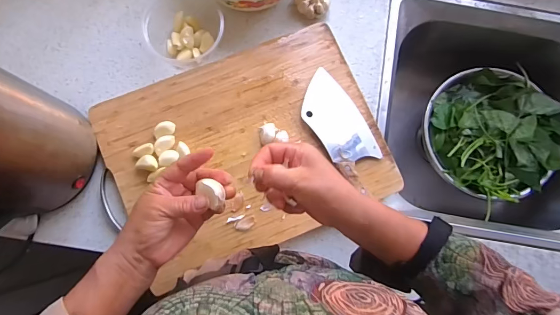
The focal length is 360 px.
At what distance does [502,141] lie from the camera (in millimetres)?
682

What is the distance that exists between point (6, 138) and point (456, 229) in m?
0.618

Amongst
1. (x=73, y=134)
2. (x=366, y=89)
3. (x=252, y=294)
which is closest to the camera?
(x=252, y=294)

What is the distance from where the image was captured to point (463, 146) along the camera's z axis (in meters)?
0.683

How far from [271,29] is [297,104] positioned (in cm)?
13.9

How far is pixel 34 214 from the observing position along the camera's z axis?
48.2 cm

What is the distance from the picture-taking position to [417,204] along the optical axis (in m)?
0.753

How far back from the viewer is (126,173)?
20.27 inches

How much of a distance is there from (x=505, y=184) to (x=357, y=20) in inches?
16.69

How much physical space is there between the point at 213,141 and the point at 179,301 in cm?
29.4

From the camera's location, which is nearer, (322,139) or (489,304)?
(489,304)

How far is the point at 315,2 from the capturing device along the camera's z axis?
567 mm

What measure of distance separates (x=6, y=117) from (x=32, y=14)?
0.322 metres

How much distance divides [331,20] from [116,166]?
412mm

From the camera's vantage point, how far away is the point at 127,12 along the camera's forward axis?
1.893ft

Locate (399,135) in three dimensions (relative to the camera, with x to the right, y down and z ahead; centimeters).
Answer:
(26.8, -4.8, 79.5)

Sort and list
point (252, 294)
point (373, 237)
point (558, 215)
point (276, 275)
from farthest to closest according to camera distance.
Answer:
point (558, 215), point (373, 237), point (276, 275), point (252, 294)

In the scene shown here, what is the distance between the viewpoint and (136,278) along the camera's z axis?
1.179 ft

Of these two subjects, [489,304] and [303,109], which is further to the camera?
[303,109]

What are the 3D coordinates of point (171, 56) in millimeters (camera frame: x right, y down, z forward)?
(-172, -160, 563)

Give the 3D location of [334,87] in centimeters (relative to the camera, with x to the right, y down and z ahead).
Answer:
(8.5, -10.8, 55.3)

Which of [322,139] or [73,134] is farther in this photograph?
[322,139]

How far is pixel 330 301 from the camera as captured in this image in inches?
10.71
